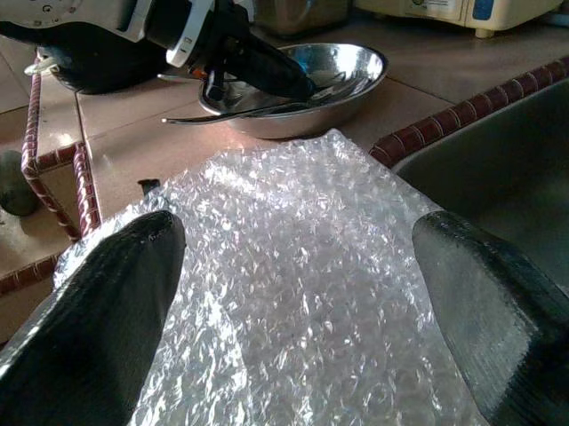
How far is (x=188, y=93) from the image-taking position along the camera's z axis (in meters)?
0.408

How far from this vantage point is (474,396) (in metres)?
0.072

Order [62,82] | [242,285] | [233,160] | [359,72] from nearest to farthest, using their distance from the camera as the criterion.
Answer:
[242,285], [233,160], [359,72], [62,82]

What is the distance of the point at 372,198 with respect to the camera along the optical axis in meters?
0.177

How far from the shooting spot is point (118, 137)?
34.8 centimetres

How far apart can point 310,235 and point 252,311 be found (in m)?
0.046

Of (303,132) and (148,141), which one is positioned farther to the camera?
(148,141)

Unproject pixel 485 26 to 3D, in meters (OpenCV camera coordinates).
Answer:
(0.202, -0.182, 0.351)

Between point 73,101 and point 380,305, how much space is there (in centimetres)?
47.2

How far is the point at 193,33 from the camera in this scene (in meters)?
0.261

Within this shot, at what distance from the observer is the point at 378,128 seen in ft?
0.928

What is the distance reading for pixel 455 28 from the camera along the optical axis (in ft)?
1.373

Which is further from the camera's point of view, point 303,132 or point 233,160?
point 303,132

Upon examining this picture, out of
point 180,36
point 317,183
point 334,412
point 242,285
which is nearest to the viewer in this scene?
point 334,412

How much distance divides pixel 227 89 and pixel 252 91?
0.96 inches

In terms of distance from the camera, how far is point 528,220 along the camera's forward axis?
1.215 ft

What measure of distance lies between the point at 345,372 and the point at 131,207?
0.515 feet

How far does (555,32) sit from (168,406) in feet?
1.574

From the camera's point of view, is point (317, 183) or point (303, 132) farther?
point (303, 132)

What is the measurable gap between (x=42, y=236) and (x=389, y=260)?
0.444 metres

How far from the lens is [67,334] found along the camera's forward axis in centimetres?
5.4

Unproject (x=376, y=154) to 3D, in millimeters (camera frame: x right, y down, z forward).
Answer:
(67, -38, 257)

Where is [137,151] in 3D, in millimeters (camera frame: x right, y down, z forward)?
(-132, -51, 318)
